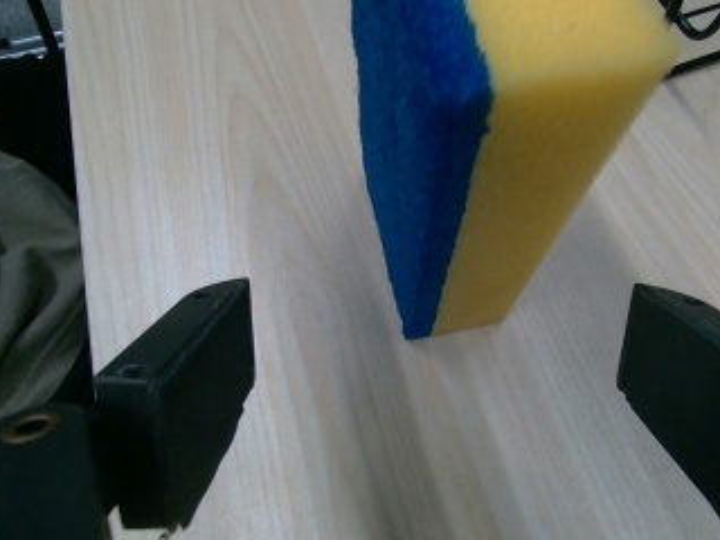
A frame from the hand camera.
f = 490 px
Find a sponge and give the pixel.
509,147
